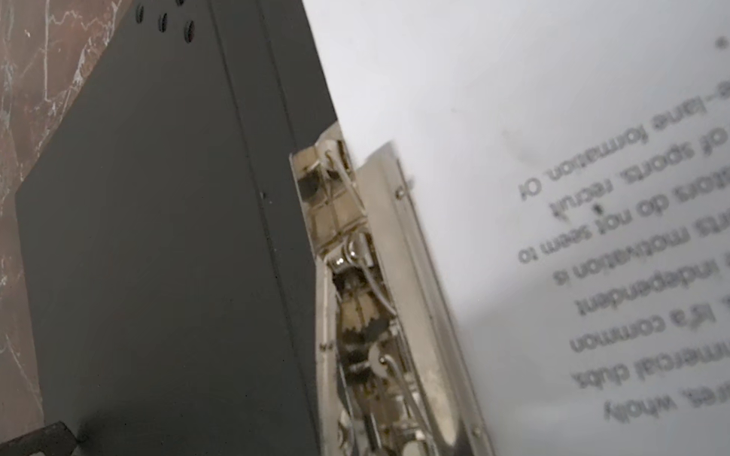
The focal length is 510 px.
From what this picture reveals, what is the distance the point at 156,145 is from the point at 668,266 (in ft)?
0.583

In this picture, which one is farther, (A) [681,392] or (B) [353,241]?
(B) [353,241]

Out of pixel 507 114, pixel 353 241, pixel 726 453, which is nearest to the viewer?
pixel 726 453

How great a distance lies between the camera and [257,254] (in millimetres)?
157

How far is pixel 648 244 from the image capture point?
3.40 inches

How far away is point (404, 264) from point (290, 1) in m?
0.082

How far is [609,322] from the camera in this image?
9.0 cm

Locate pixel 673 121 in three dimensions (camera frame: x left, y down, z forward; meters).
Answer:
(-0.049, -0.016, 0.084)

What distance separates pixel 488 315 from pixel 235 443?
0.340ft

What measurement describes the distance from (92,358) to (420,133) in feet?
0.690

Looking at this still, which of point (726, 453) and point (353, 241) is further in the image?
point (353, 241)

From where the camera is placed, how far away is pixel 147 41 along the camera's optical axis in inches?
8.08

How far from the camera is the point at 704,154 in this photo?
82 millimetres

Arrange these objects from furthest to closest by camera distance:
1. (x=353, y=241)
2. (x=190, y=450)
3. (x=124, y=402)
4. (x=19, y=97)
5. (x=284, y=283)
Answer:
1. (x=19, y=97)
2. (x=124, y=402)
3. (x=190, y=450)
4. (x=284, y=283)
5. (x=353, y=241)

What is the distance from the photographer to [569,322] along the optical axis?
0.094m

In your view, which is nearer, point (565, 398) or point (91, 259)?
point (565, 398)

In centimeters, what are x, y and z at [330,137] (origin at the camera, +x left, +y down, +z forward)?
(1.0, -2.2, 13.4)

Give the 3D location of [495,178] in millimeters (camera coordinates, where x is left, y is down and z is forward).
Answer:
(-25, -9, 103)

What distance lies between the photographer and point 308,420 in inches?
5.61

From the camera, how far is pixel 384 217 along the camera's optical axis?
0.390ft

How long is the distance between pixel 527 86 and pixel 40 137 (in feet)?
0.996

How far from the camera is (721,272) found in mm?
80

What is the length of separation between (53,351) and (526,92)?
0.291m
